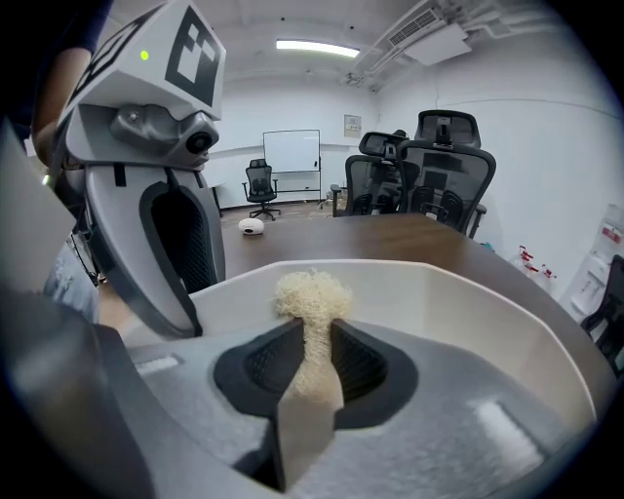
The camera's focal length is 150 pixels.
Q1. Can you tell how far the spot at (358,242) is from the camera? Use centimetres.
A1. Around 34.4 cm.

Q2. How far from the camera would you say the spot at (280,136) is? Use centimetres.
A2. Around 269.7 cm.

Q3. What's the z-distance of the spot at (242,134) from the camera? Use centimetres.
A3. Around 256.4 cm.

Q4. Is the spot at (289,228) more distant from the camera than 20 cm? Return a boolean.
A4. True

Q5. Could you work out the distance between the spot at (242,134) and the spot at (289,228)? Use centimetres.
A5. Around 352.2 cm.

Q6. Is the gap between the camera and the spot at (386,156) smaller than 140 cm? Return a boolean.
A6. True

